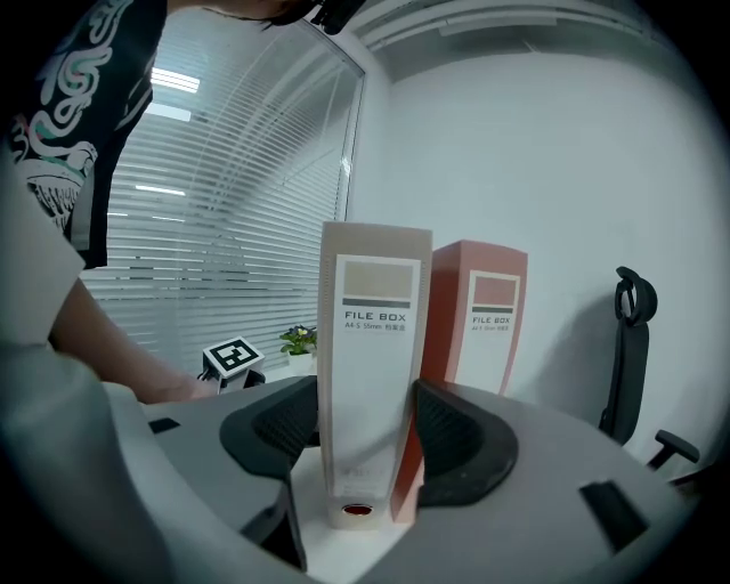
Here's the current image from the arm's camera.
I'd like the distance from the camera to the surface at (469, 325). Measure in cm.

9.5 cm

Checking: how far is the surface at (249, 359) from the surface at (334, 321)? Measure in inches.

7.7 in

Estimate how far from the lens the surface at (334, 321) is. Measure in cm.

8.1 cm

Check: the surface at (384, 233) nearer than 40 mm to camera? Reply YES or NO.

NO

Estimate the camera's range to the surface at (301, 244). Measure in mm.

592 mm

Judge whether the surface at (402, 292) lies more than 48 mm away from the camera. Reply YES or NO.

YES

